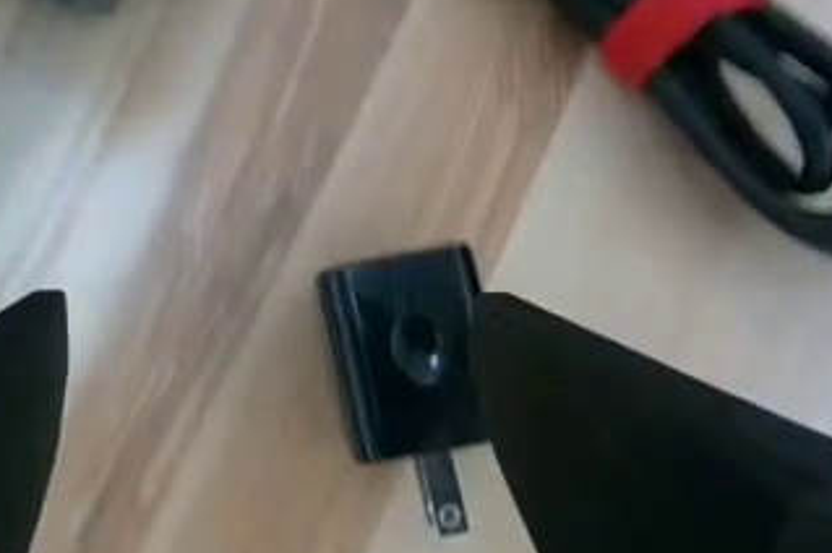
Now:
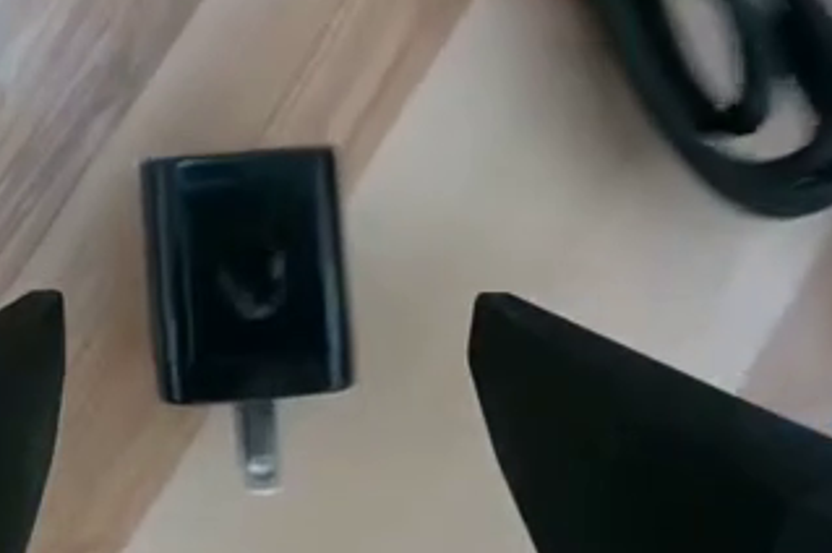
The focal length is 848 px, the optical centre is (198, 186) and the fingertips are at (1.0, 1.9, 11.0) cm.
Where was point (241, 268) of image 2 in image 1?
[408, 343]
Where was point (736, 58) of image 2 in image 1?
[794, 132]
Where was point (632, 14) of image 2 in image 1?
[699, 109]
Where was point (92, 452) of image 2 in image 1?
[298, 528]
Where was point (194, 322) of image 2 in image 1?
[375, 391]
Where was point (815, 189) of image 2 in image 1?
out of view
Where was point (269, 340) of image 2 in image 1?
[439, 399]
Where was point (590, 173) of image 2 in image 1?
[695, 246]
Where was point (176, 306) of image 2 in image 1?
[360, 380]
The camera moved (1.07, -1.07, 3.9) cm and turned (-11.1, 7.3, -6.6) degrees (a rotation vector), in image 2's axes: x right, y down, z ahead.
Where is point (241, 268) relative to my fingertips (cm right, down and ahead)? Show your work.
Match in image 1: (408, 343)
Lens distortion: small
Without the rotation = (408, 343) rotated by (11.1, -7.3, 6.6) degrees = (284, 192)
Shift in y = 192 - 268 = -76 px
Pixels from centre = 192 - 186 = 6 px
Depth = (focal length * move down - pixels from centre * move ahead) / shift = (848 * (-1.07) - 6 * 3.9) / (-76) = (-907.36 - 23.4) / (-76) = -930.76 / (-76) = 12.2 cm
Right of the camera = (x - centre x) * depth / focal length = (241 - 198) * 12.2 / 848 = 0.6 cm
Down from the camera = (y - centre y) * depth / focal length = (268 - 186) * 12.2 / 848 = 1.2 cm
Offset = (right, down, depth) - fingertips = (0.6, 1.2, 12.2) - (1.0, 1.9, 11.0) = (-0.4, -0.7, 1.2) cm
Between the fingers? maybe
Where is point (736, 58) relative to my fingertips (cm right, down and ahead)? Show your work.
Match in image 1: (794, 132)
Lens distortion: small
Without the rotation = (794, 132) rotated by (11.1, -7.3, 6.6) degrees = (667, 34)
Shift in x = 667 - 736 = -69 px
Pixels from centre = 667 - 198 = 469 px
Depth = (focal length * move right - pixels from centre * move ahead) / shift = (848 * 1.07 - 469 * 3.9) / (-69) = (907.36 - 1829.1) / (-69) = -921.74 / (-69) = 13.4 cm
Right of the camera = (x - centre x) * depth / focal length = (736 - 198) * 13.4 / 848 = 8.5 cm
Down from the camera = (y - centre y) * depth / focal length = (58 - 186) * 13.4 / 848 = -2.0 cm
Offset = (right, down, depth) - fingertips = (8.5, -2.0, 13.4) - (1.0, 1.9, 11.0) = (7.5, -3.9, 2.4) cm
Between the fingers? no
